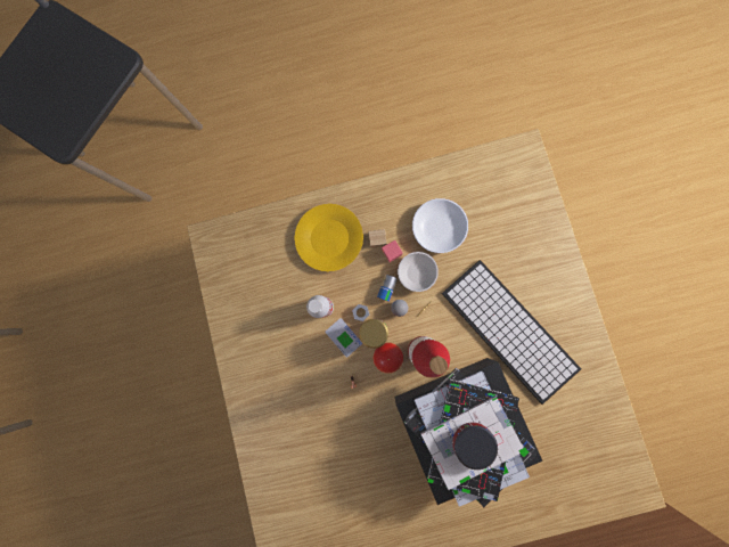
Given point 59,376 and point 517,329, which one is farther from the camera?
point 59,376

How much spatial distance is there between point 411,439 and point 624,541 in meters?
0.502

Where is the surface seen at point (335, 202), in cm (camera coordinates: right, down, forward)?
(-7.7, -18.8, 105.4)

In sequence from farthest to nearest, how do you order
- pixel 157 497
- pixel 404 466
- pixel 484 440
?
pixel 157 497 → pixel 404 466 → pixel 484 440

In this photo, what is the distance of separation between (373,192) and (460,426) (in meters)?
0.604

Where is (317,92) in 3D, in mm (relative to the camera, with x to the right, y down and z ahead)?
(-205, -785, 1733)

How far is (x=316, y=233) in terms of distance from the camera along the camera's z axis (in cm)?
104.4

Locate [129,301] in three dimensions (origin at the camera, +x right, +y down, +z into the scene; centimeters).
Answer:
(-98.8, 11.7, 167.5)

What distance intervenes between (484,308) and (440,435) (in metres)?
0.330

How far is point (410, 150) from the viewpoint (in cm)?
168.4

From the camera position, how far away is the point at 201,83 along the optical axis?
5.793 feet

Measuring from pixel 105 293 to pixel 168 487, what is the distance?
832 millimetres

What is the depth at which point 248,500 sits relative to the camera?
3.226 ft

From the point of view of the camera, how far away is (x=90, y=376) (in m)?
1.649

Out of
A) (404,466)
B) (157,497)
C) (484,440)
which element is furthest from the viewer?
(157,497)

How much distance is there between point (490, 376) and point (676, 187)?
134.4 cm

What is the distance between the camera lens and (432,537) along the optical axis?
953 mm

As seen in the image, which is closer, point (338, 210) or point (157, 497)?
point (338, 210)

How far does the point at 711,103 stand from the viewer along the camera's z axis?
1.641 m

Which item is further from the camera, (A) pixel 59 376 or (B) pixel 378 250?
(A) pixel 59 376

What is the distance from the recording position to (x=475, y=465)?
0.783 meters

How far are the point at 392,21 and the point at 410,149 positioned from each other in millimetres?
595

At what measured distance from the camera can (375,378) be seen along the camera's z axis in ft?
3.280
